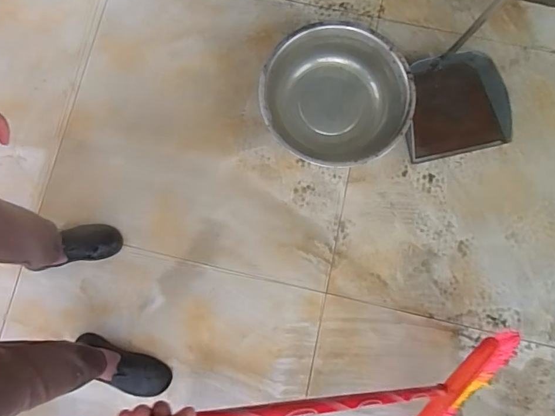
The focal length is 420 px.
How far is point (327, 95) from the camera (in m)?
1.01
